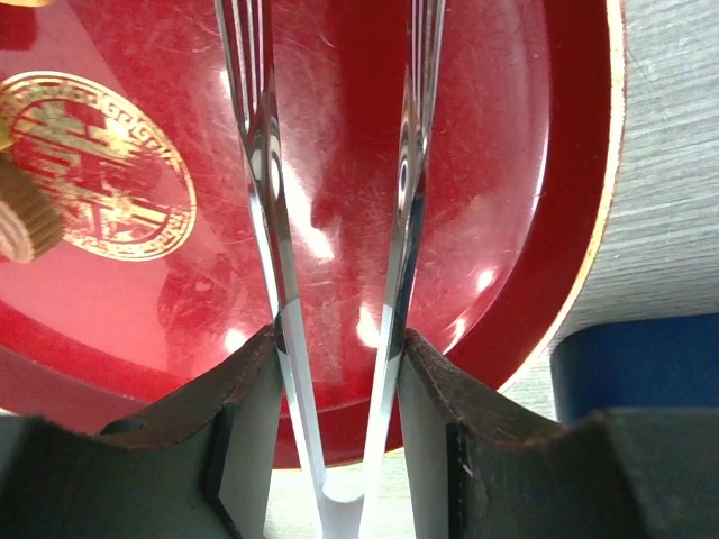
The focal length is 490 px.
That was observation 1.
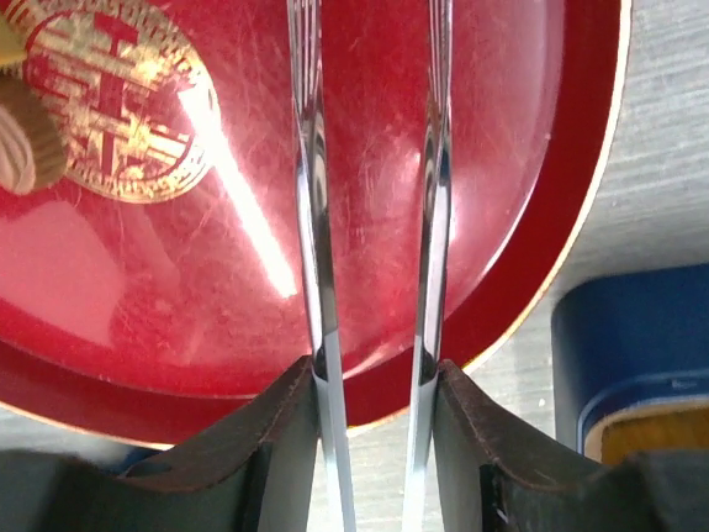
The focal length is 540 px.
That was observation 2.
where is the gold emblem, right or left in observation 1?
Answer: left
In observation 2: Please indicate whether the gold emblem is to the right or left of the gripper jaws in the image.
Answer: left
